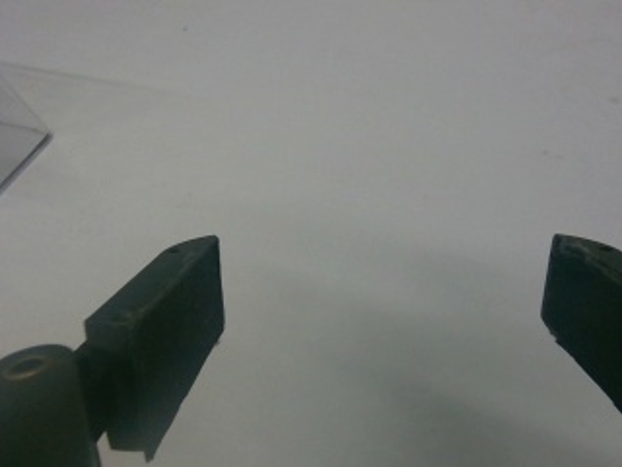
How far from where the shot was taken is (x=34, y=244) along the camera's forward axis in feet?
0.664

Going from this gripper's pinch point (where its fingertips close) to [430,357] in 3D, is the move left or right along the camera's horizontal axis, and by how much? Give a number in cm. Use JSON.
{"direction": "right", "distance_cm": 2.5}

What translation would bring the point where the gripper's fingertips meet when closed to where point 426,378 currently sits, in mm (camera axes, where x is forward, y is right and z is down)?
(31, 22, 43)

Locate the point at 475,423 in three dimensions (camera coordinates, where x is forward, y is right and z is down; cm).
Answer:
(13.3, 5.3, 6.1)

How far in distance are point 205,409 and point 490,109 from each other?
188 millimetres

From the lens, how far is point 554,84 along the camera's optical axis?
21.1 centimetres

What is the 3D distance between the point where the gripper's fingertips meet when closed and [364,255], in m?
0.062

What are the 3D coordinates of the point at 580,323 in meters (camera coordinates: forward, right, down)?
(0.083, 0.055, 0.019)

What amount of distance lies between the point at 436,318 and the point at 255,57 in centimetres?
19.3

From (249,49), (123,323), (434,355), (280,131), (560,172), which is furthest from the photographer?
(249,49)

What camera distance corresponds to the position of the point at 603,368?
76 millimetres

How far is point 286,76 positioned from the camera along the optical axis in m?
0.246

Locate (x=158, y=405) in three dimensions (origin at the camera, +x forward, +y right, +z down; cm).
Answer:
(7.3, -2.6, 2.9)

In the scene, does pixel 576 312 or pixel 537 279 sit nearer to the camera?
pixel 576 312

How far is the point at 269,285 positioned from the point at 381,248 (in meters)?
0.048

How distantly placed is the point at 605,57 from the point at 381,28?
0.128 metres

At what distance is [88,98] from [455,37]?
0.222 metres

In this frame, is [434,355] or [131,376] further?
[434,355]

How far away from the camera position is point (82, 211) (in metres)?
0.210

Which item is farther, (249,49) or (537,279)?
(249,49)

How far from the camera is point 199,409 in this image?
149 mm

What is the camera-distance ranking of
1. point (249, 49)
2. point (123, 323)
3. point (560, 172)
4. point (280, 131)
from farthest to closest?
point (249, 49) > point (280, 131) > point (560, 172) > point (123, 323)

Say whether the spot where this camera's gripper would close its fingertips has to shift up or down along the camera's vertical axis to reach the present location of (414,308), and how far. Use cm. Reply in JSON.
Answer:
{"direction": "down", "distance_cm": 2.2}

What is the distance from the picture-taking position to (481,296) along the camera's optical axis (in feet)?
0.510

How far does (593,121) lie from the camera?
19.4cm

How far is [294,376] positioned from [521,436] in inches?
3.02

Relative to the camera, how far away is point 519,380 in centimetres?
13.7
